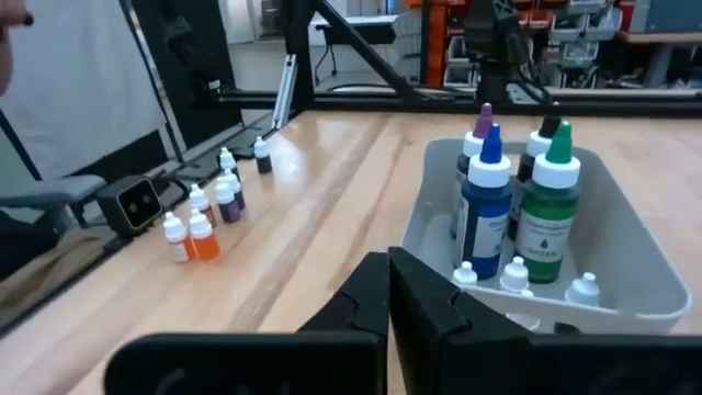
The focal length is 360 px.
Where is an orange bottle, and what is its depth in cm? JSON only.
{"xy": [205, 243], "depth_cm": 32.1}
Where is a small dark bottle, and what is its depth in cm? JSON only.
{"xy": [261, 154], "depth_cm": 47.5}
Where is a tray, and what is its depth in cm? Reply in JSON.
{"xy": [615, 251], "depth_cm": 22.3}
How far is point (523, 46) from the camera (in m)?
0.581
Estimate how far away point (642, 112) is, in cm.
57.0
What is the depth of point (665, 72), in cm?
195.3
